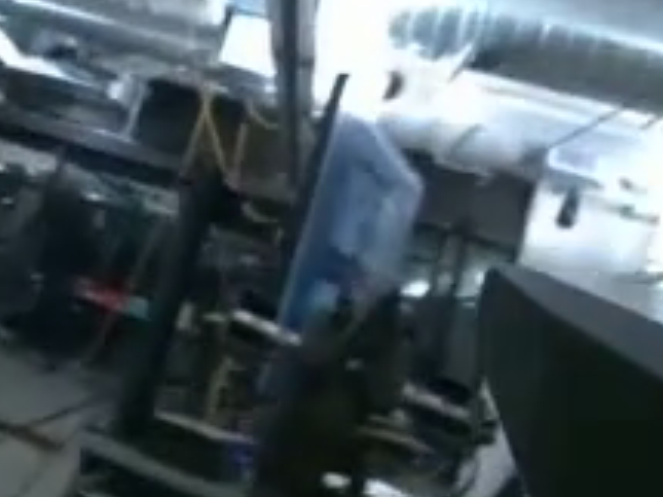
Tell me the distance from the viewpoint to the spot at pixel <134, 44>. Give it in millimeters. The depth is 5221 millimeters.
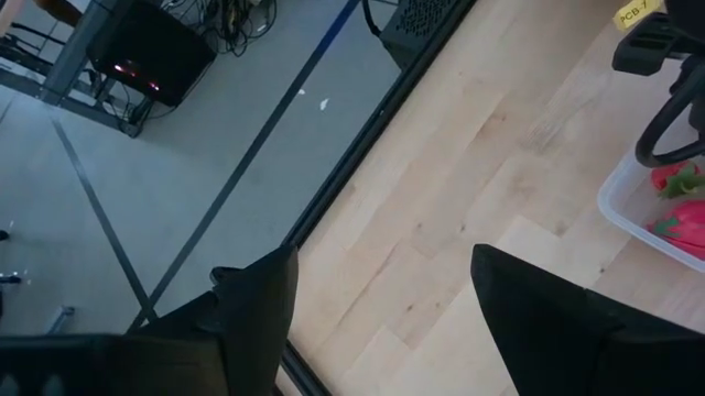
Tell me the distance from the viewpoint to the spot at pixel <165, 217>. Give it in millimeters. The depth is 2071 millimeters.
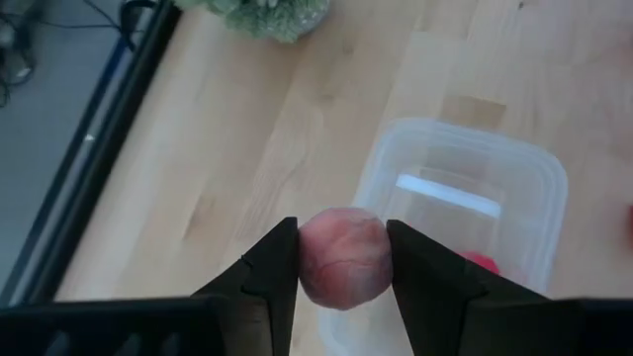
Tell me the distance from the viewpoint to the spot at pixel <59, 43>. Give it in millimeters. The depth is 1602 millimeters.
